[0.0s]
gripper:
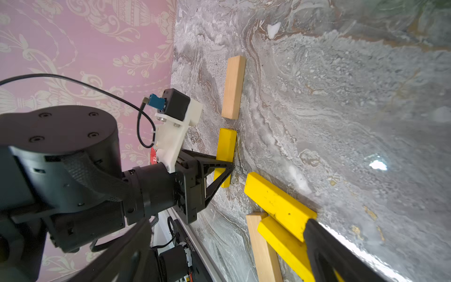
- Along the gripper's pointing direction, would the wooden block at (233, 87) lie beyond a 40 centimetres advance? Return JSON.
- {"answer": false}
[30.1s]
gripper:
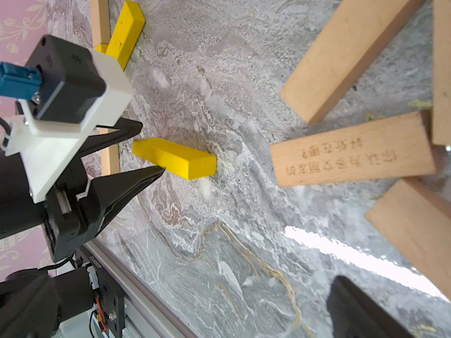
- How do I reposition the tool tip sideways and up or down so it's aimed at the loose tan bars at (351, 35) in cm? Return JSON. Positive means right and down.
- {"right_cm": 7.5, "down_cm": -6.7}
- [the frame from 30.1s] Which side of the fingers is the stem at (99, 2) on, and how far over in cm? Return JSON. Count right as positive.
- {"right_cm": -11.8}
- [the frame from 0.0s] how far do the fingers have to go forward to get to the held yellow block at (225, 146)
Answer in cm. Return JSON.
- {"answer_cm": 16.6}
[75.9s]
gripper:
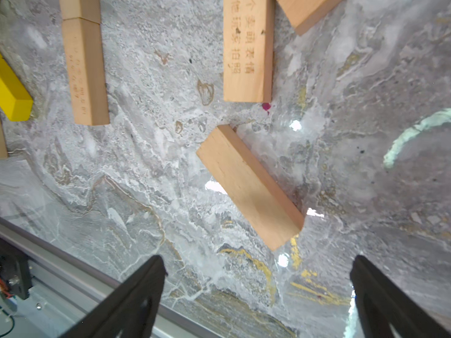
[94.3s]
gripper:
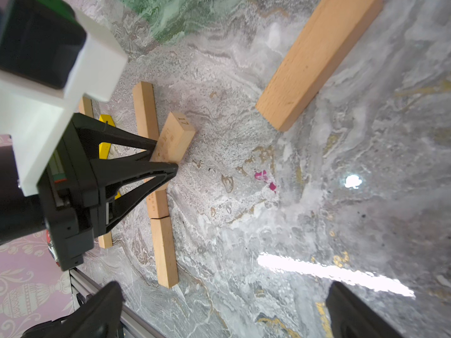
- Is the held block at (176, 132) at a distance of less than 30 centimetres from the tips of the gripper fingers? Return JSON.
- {"answer": true}
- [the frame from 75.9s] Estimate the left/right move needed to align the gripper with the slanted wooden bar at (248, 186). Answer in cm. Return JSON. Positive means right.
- {"right_cm": -0.5}
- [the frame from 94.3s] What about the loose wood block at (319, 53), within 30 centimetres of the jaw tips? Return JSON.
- {"answer": true}
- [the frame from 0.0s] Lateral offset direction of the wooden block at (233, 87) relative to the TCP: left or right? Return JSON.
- {"answer": "right"}
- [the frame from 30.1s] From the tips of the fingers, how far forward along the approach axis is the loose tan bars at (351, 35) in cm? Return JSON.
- {"answer_cm": 7.4}
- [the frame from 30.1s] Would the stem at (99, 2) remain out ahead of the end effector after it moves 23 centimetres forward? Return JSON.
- {"answer": true}
